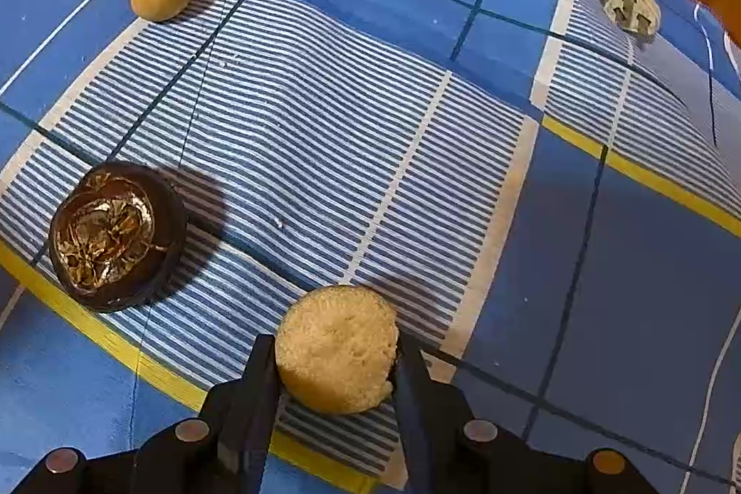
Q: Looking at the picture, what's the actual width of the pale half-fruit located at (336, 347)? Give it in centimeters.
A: roughly 3 cm
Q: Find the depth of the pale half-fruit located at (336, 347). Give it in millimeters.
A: That's 104 mm.
